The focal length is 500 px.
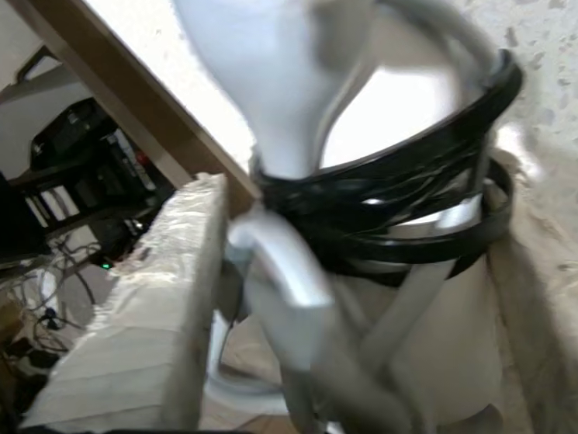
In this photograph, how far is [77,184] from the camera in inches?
36.09

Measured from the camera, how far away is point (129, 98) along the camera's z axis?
0.688m

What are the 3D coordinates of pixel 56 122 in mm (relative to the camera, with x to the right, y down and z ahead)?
(-425, -173, 933)

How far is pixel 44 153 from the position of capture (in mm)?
955

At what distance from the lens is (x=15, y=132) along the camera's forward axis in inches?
37.66

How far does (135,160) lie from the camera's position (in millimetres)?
920

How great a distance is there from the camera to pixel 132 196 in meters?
0.923

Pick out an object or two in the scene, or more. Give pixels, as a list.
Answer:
- white handle (458, 361)

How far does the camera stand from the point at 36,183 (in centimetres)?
84.9

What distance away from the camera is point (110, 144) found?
3.044 feet
